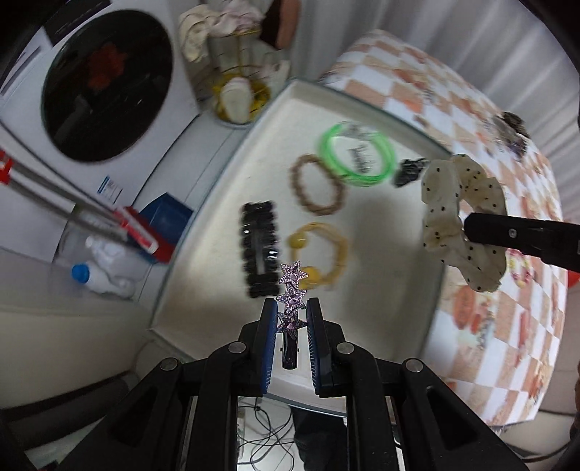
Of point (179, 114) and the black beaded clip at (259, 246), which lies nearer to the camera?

the black beaded clip at (259, 246)

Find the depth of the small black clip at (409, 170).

20.2 cm

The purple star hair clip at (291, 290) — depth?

12.3 cm

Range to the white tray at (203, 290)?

17.7 cm

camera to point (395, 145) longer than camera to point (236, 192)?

yes

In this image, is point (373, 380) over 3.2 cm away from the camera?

yes

